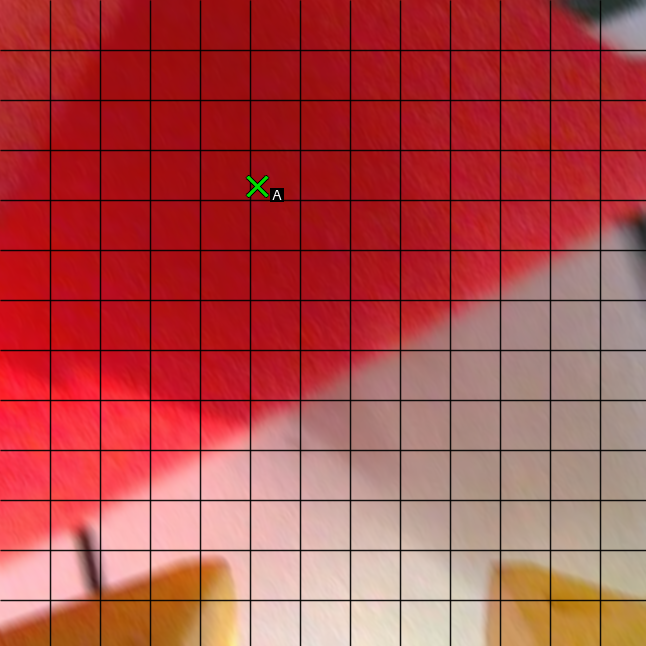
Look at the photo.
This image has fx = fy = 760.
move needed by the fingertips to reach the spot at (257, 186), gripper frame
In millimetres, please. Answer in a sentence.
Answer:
Go 15 mm to the left, 40 mm up and 43 mm forward.
